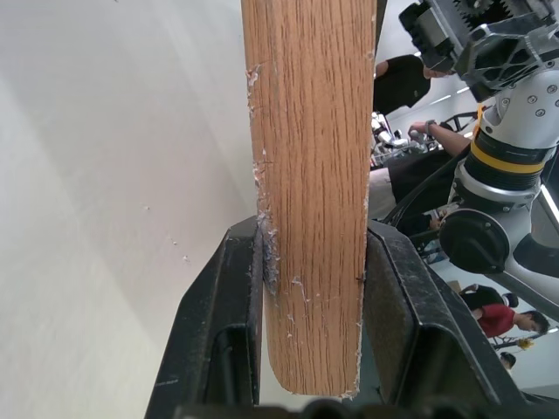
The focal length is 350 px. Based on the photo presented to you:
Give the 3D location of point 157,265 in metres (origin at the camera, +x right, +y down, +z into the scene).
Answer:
(-0.058, 0.026, 0.163)

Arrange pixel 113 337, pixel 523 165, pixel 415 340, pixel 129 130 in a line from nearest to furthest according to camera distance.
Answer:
pixel 415 340 → pixel 113 337 → pixel 129 130 → pixel 523 165

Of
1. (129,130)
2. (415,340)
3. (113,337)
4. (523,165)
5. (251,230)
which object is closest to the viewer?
(415,340)

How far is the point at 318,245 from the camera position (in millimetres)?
85

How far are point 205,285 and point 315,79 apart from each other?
51mm

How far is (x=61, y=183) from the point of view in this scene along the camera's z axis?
0.136m

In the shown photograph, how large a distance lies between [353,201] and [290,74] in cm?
3.2

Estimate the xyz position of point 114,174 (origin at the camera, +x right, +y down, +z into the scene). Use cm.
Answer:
(-7.7, -1.7, 16.1)

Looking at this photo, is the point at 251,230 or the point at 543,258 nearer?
the point at 251,230

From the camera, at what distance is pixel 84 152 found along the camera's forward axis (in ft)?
0.494

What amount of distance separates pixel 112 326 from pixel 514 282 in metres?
0.318

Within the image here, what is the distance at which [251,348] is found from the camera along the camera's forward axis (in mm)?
61

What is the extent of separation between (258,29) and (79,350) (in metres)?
0.118

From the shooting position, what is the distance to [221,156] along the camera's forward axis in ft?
0.821

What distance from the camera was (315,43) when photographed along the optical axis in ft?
0.250

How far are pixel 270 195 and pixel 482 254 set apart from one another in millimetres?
279

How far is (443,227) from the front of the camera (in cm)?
31.0

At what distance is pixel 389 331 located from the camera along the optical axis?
2.65 inches

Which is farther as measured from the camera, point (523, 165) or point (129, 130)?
point (523, 165)

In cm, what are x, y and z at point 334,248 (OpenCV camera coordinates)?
(1.3, 0.9, 8.4)

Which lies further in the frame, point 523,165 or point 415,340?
point 523,165

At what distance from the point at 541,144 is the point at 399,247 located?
231 mm

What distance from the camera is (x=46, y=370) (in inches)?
4.24
